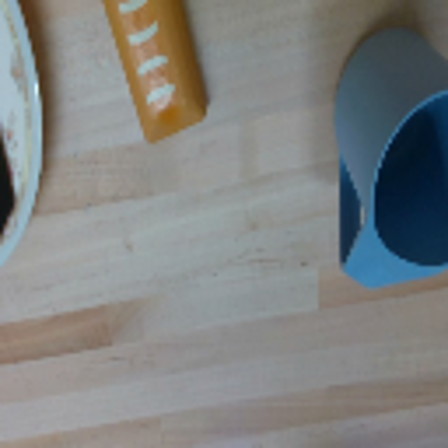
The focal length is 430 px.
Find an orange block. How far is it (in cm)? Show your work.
Pixel: (155, 43)
Edges: (128, 72), (195, 53)
Apparent span = √((195 − 128)² + (72 − 53)²) = 70 px
Real span ≈ 4.4 cm
Depth = focal length × real span / apparent span = 430 × 4.4 / 70 = 27.0 cm
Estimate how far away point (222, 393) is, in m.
0.399
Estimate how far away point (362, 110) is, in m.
0.259
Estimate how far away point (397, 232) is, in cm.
26.2
